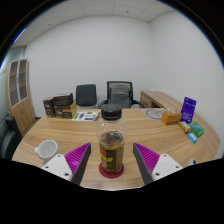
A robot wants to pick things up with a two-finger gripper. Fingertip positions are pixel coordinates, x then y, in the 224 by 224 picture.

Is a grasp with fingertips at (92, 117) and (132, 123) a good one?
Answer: Yes

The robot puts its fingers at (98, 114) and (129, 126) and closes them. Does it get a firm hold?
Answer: Yes

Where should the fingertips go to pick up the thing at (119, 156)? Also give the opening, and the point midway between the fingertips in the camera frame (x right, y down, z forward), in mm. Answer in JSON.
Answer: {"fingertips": [[94, 123], [128, 123]], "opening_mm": 71, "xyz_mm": [-3, 24, 175]}

